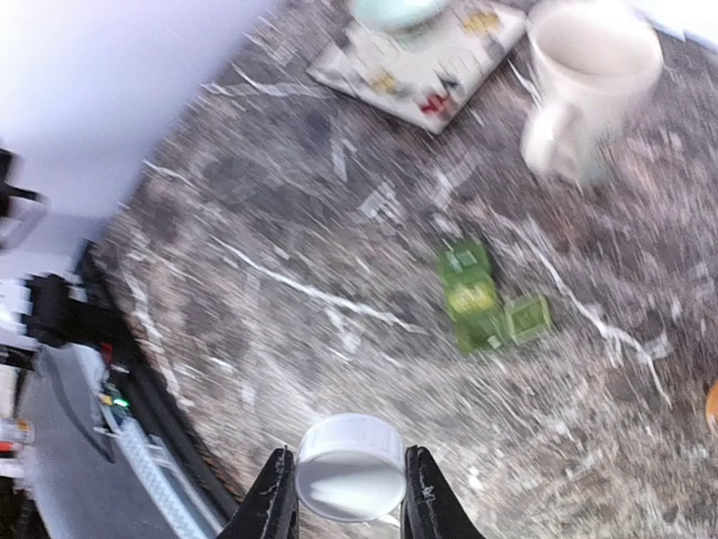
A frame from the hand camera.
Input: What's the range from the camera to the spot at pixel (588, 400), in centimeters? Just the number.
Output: 25
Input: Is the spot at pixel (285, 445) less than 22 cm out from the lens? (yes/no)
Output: No
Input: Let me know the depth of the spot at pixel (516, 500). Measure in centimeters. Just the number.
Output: 25
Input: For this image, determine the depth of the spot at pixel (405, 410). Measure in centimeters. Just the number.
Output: 31
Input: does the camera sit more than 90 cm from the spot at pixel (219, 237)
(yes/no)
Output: No
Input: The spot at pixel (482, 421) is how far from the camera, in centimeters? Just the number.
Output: 28
